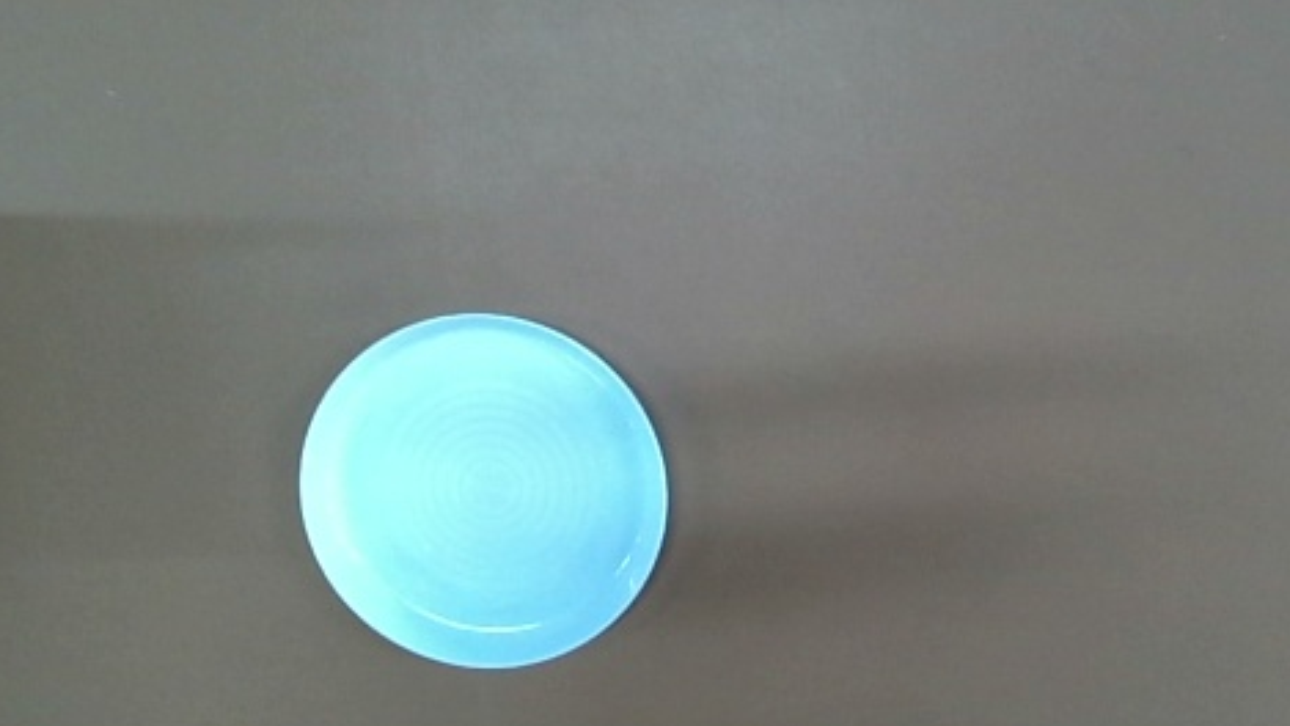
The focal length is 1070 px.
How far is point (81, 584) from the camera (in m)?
0.56
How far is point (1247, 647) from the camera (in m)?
0.57
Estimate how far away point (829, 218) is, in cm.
52.3
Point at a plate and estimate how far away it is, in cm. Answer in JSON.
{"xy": [479, 463], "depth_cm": 54.6}
